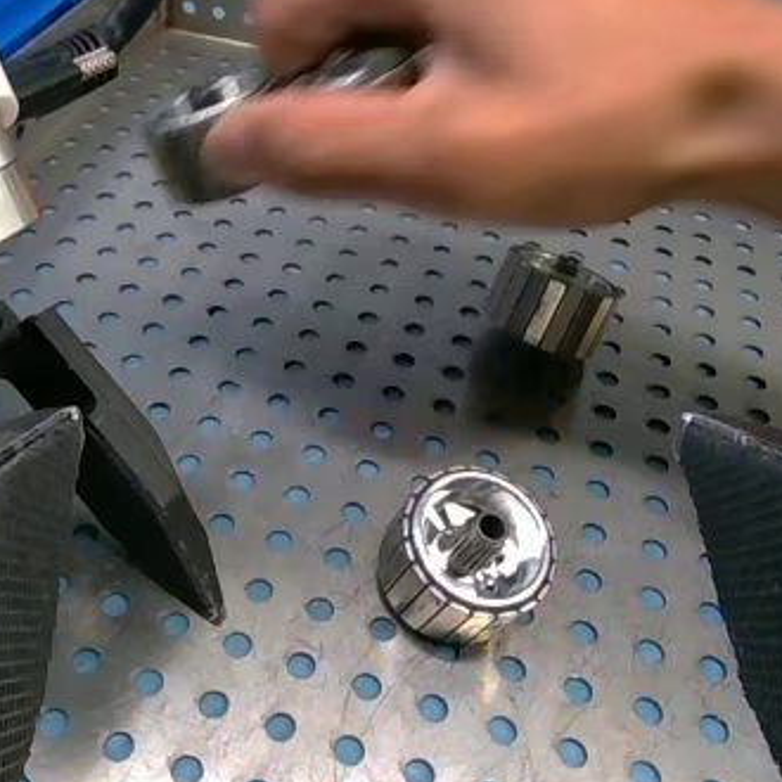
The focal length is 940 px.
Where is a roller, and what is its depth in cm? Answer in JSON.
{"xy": [465, 553], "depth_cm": 20.3}
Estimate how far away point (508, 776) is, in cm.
19.1
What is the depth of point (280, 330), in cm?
29.0
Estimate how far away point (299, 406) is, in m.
0.265
